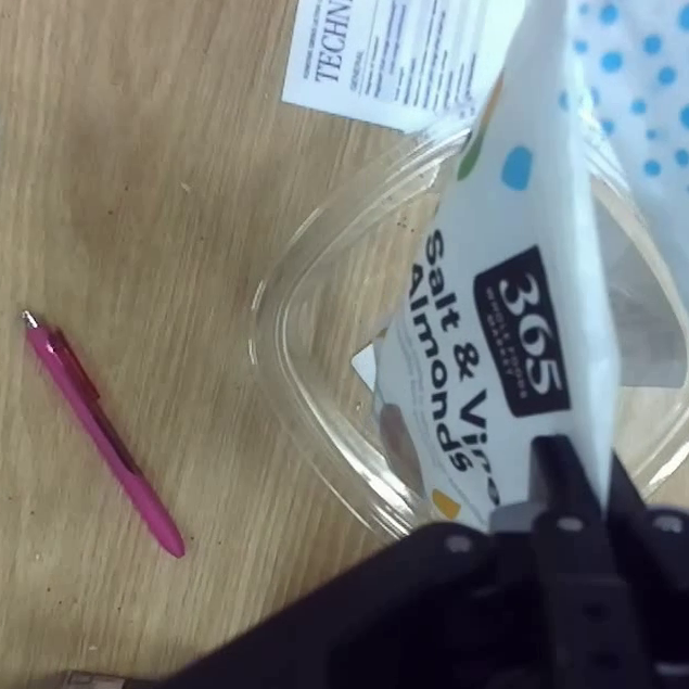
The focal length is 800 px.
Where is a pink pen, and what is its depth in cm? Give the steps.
Position in the image: (47, 340)
Edges: (29, 312), (182, 553)
Size in pixels = √((182 − 29)² + (553 − 312)²) = 285 px
True size ≈ 13.7 cm
Distance from the camera = focal length × true size ÷ size in pixels = 800 × 13.7 ÷ 285 = 38.5 cm
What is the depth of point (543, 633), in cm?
9.4
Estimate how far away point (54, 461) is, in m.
0.388
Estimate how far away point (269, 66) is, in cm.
37.9
